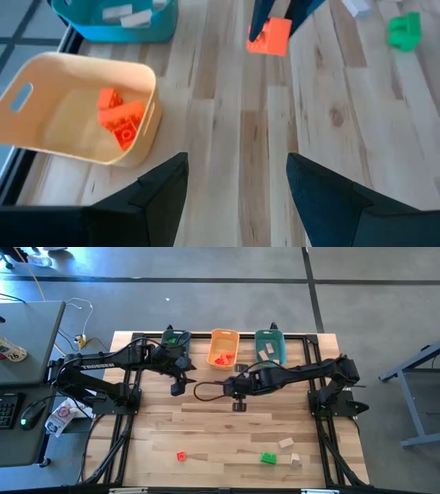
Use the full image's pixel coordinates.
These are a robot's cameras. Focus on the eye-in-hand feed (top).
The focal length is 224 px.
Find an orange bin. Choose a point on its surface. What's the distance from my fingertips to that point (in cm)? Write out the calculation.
Where the fingertips would meet: at (242, 164), depth ≈ 11.0 cm
Orange bin: at (82, 109), depth ≈ 37.2 cm
Forward = object depth - fingertip depth = 37.2 - 11.0 = 26.2 cm
Right of the fingertips ≈ -24.5 cm
Down from the fingertips ≈ -4.7 cm
Total distance = √(forward² + right² + down²) = √(26.2² + (-24.5)² + (-4.7)²) = 36.2 cm
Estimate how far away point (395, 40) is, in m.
0.392
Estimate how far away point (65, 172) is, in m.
0.332
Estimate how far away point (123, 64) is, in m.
0.314
